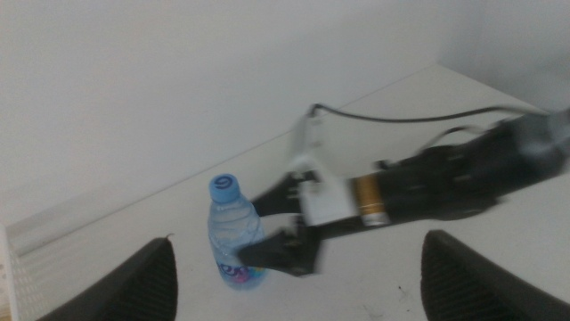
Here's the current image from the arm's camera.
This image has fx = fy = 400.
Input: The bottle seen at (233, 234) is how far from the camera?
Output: About 17.1 inches from the camera.
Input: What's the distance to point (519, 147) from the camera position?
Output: 12.2 inches, roughly.
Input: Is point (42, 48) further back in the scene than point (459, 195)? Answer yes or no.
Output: Yes
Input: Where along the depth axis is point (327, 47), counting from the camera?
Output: 28.3 inches from the camera.
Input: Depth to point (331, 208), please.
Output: It's about 15.1 inches away.
